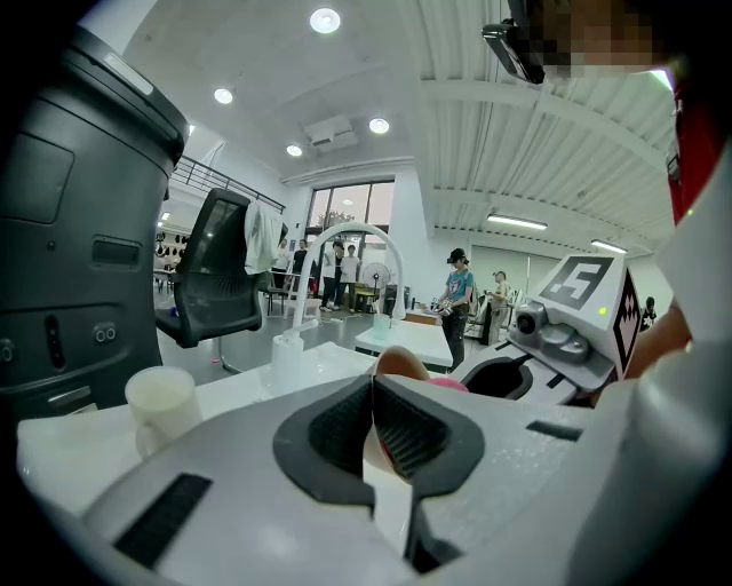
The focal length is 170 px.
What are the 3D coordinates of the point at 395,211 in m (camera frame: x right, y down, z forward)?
(0.751, -2.217, 4.522)

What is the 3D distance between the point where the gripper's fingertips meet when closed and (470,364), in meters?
0.095

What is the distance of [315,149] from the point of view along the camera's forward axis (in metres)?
4.327

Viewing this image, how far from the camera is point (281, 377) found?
0.891ft

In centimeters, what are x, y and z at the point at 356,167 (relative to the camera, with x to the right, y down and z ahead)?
(-35.7, -373.9, 459.0)

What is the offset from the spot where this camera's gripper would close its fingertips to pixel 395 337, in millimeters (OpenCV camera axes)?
(125, 173, 716)

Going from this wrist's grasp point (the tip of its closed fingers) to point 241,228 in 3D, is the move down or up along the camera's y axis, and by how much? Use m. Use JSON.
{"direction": "up", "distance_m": 0.311}

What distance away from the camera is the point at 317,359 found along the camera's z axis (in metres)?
0.449

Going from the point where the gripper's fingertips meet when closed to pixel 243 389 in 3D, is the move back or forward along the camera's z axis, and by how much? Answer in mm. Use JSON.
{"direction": "forward", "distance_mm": 134}

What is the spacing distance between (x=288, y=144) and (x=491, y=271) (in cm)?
688.2

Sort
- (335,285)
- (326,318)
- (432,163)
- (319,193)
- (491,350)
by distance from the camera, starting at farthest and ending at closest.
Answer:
1. (319,193)
2. (335,285)
3. (326,318)
4. (432,163)
5. (491,350)

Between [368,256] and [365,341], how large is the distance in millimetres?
4467

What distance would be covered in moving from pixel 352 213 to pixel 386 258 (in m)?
1.866

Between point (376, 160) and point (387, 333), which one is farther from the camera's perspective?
point (376, 160)

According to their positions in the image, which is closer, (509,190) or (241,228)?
(241,228)

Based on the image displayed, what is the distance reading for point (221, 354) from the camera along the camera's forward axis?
94.1 cm

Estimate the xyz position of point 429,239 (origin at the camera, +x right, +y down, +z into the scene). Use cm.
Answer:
(161.8, -135.2, 432.3)

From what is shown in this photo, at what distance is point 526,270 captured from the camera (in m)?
3.672

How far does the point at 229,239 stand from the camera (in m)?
0.573

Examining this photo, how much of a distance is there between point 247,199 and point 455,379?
2.672ft

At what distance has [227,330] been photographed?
0.628m

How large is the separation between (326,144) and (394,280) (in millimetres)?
4451

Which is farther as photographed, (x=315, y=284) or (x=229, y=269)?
(x=315, y=284)

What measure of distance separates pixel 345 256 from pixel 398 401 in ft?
13.169

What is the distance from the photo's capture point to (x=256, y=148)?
151.62 inches

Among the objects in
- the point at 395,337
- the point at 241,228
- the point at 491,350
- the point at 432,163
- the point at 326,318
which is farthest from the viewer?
the point at 326,318

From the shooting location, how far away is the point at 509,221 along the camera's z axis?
8.827 feet
